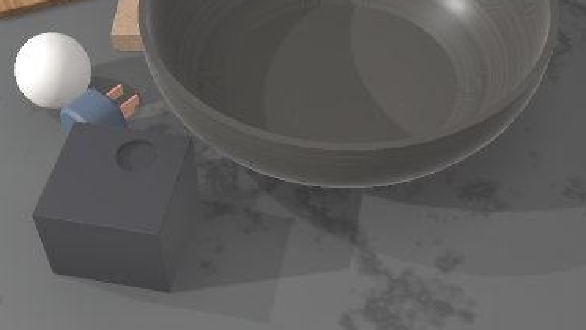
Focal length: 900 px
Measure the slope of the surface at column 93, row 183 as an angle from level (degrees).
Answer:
about 0°
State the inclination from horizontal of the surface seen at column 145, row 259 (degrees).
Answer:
about 90°
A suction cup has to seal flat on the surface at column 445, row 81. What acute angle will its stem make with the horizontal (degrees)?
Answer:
about 90°
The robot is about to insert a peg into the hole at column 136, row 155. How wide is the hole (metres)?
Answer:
about 0.02 meters
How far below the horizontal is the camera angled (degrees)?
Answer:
about 49°
